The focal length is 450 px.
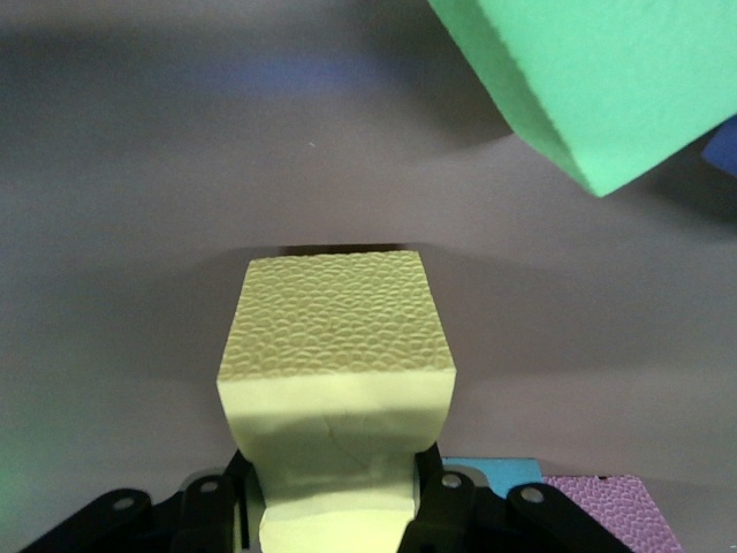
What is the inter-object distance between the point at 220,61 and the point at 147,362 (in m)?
0.137

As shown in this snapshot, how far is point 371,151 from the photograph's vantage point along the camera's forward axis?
5.82 inches

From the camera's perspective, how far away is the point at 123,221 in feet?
0.536

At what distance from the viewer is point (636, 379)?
0.204 meters

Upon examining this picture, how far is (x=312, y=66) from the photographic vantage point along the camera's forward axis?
0.134 metres

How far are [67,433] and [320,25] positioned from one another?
9.27 inches

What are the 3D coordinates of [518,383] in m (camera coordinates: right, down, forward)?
(0.068, 0.048, 0.206)

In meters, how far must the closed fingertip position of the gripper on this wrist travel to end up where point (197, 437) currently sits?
0.107

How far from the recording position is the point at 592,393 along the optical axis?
20.9 centimetres

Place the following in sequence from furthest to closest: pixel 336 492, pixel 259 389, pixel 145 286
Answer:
pixel 145 286, pixel 336 492, pixel 259 389

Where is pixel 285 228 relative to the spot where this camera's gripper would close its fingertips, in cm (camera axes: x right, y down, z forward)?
(-2.1, -7.8, 0.0)

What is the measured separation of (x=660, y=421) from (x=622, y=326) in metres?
0.071

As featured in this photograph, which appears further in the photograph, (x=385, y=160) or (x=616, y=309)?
(x=616, y=309)

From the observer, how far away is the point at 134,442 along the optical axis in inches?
9.25

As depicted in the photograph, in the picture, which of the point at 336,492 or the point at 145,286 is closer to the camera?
the point at 336,492

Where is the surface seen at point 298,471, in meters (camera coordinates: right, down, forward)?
(-0.020, 0.054, 0.123)

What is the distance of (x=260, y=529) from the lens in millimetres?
138

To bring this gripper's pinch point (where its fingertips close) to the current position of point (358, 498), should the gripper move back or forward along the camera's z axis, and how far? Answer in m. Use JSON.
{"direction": "back", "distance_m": 0.033}

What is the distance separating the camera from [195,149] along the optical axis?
0.148m

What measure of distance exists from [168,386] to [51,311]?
5.9 cm

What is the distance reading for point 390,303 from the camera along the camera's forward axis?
12.9cm

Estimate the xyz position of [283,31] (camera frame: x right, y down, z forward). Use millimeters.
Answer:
(-25, -72, 129)

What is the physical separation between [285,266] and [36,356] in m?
0.142

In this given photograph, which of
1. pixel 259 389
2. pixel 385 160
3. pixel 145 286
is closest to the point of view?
pixel 259 389

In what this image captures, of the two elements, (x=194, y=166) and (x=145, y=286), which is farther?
(x=145, y=286)

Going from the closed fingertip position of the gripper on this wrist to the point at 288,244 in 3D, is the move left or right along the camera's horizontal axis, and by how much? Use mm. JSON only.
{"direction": "left", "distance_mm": 20}

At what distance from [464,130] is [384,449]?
0.100 m
